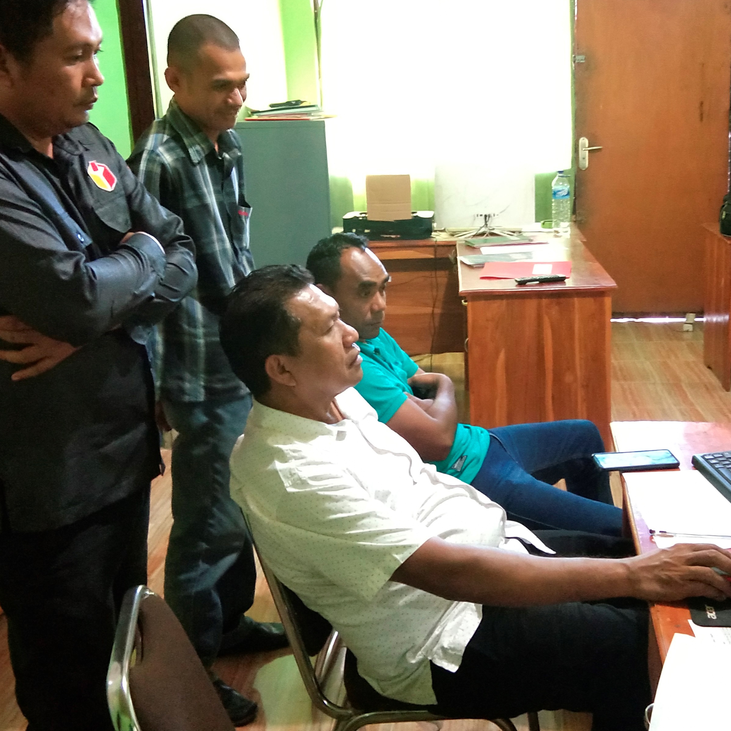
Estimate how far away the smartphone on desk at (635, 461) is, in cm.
160.4
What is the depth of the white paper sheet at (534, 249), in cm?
377.9
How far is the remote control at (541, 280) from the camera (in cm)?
310.4
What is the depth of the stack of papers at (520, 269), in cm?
334.6
